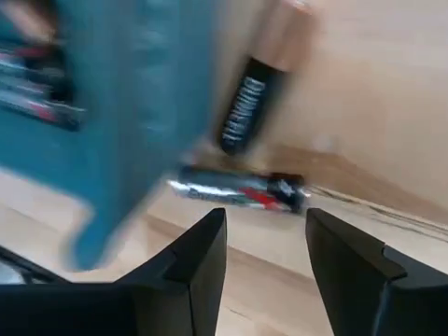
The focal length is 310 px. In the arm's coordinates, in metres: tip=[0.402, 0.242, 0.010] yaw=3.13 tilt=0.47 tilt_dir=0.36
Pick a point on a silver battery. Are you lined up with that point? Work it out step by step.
Silver battery: at (239, 189)
Where the gripper would land: (274, 212)
Gap right in the picture ≈ -0.014 m
Gap up in the picture ≈ 0.006 m
Picture right, in the arm's axes = (cos(yaw), sin(yaw)) = (cos(3.13), sin(3.13)) = (-1.000, 0.012)
Picture up, in the arm's axes = (-sin(yaw), cos(yaw)) = (-0.012, -1.000)
Move = gap right × picture right + gap up × picture up = -0.014 × (-1.000, 0.012) + 0.006 × (-0.012, -1.000) = (0.014, -0.006) m
Target = tip + move = (0.402, 0.242) + (0.014, -0.006) = (0.416, 0.236) m
Length of the move = √(0.014² + (-0.006)²) = 0.015 m
Lined up (within 0.02 m)? 0.015 < 0.02, so yes
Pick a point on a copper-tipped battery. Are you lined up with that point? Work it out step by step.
Copper-tipped battery: at (260, 82)
Where the gripper would land: (274, 212)
Gap right in the picture ≈ -0.009 m
Gap up in the picture ≈ 0.046 m
Picture right, in the arm's axes = (cos(yaw), sin(yaw)) = (cos(3.13), sin(3.13)) = (-1.000, 0.012)
Picture up, in the arm's axes = (-sin(yaw), cos(yaw)) = (-0.012, -1.000)
Move = gap right × picture right + gap up × picture up = -0.009 × (-1.000, 0.012) + 0.046 × (-0.012, -1.000) = (0.008, -0.046) m
Target = tip + move = (0.402, 0.242) + (0.008, -0.046) = (0.410, 0.196) m
Length of the move = √(0.008² + (-0.046)²) = 0.047 m
Lined up (within 0.02 m)? 0.047 ≥ 0.02, so no
